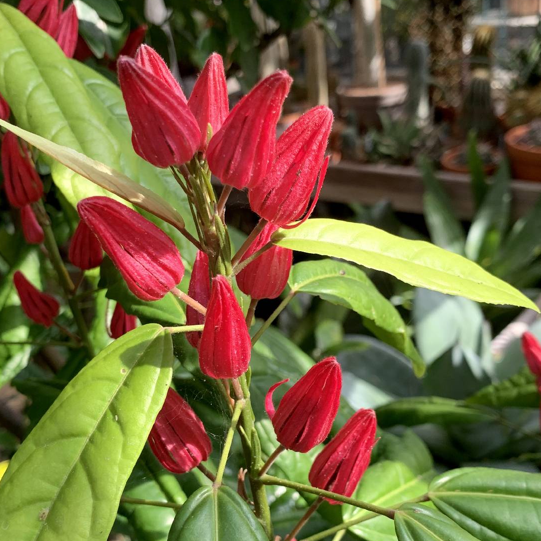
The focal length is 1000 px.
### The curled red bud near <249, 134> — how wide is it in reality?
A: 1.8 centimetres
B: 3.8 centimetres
A: 1.8 centimetres

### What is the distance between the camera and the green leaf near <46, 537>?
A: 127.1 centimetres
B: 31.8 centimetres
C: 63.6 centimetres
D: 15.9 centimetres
B: 31.8 centimetres

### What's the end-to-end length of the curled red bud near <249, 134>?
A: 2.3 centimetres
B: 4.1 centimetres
B: 4.1 centimetres

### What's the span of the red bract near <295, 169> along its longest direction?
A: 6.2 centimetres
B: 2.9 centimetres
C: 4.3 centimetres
C: 4.3 centimetres

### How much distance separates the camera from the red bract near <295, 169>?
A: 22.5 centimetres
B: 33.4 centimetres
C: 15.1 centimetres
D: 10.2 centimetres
B: 33.4 centimetres

